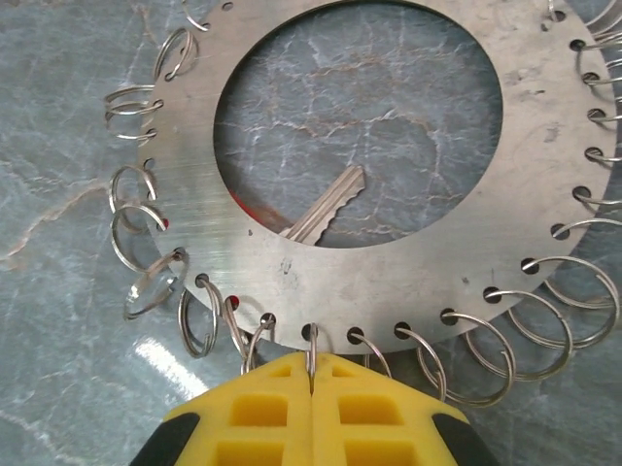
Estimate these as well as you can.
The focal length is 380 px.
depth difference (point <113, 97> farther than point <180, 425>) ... 8.7 centimeters
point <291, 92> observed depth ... 12.9 centimeters
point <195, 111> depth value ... 12.6 centimeters
